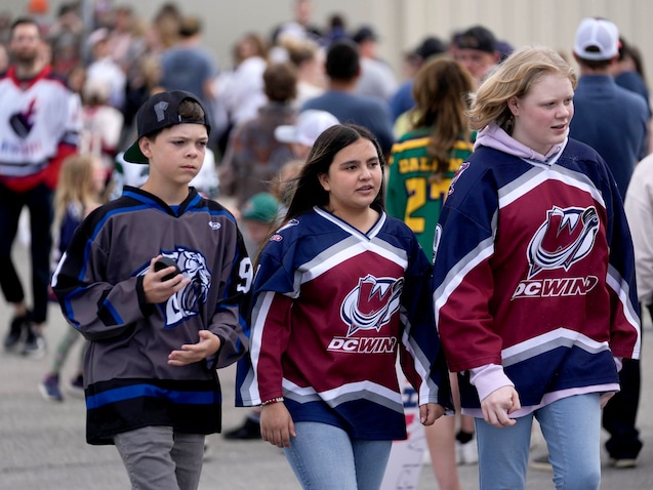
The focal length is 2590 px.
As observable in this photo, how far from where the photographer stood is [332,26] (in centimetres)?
3897

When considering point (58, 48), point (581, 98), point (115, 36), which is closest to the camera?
point (581, 98)

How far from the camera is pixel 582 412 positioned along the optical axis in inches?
333

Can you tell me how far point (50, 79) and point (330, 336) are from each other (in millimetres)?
11237

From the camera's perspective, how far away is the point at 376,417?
8.73 meters

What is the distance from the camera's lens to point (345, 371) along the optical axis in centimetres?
865

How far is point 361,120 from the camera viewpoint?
55.9ft

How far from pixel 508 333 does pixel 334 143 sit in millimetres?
984

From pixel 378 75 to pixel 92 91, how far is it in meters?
4.17

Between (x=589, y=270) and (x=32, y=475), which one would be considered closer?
(x=589, y=270)

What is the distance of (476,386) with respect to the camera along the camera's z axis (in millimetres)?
8328

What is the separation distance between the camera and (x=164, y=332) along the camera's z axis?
9000 mm

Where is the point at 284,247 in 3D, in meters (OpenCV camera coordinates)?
(-0.14, 0.01, 8.69)

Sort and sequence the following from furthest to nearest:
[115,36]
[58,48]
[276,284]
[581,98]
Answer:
[115,36]
[58,48]
[581,98]
[276,284]

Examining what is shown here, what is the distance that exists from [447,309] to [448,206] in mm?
410

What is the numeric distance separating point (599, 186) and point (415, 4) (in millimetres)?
30697

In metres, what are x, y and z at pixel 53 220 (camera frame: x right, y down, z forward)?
(-2.06, -0.18, 19.58)

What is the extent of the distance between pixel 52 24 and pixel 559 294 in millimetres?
39928

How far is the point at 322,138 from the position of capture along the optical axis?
912 cm

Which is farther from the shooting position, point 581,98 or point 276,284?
point 581,98

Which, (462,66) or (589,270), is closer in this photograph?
(589,270)

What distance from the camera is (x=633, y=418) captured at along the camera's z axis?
13203 millimetres

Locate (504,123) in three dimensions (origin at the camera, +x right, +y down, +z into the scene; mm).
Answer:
(606, -412, 8789)
